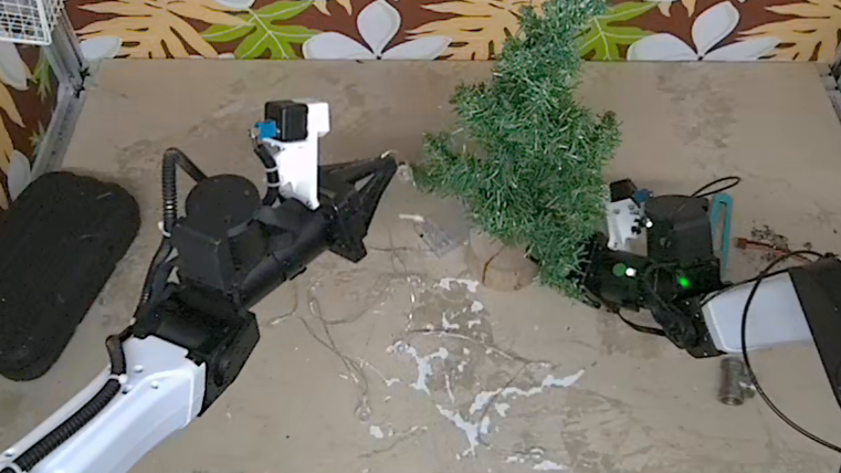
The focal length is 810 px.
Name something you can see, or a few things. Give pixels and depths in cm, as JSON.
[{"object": "black zipper case", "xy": [37, 228], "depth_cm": 97.8}]
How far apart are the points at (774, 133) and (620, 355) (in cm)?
44.1
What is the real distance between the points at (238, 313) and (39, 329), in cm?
38.6
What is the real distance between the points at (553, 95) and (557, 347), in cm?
37.5
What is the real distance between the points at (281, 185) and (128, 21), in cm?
64.6
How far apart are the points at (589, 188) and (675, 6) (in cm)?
52.1
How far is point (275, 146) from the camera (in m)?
0.680
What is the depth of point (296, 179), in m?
0.697
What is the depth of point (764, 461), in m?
0.869
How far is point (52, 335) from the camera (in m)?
0.906
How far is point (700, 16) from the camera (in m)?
1.209
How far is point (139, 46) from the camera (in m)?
1.253
